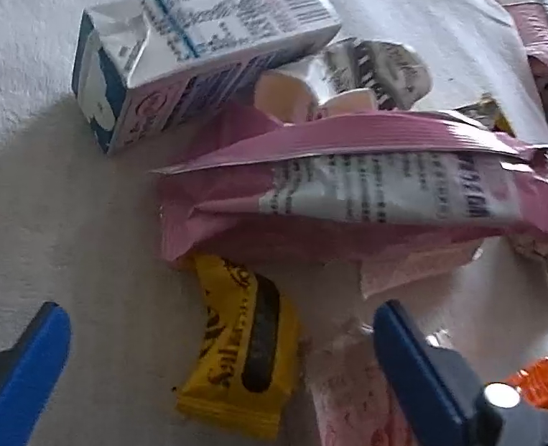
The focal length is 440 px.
(1) Roughly how far is the yellow wrapper at (240, 349) from the point at (357, 229) in the actual scene in centimetres?
Solution: 5.3 cm
(2) How far back from the lens is the yellow wrapper at (240, 349) in centimetres?
Solution: 12.9 cm
(3) Depth of the point at (234, 124) from the viewer in centimetres?
Solution: 16.9 cm
(4) distance from camera to the point at (493, 297) in centimetres?
Solution: 24.3 cm
(5) Who is nearer to the camera, the point at (243, 111) or the point at (250, 221)?
Solution: the point at (250, 221)
